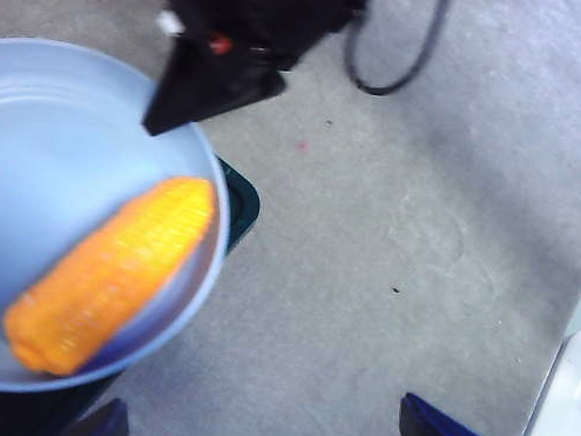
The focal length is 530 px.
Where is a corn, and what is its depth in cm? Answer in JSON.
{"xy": [99, 287], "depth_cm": 27.8}
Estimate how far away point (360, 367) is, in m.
0.363
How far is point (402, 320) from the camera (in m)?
0.386
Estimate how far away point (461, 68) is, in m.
0.508
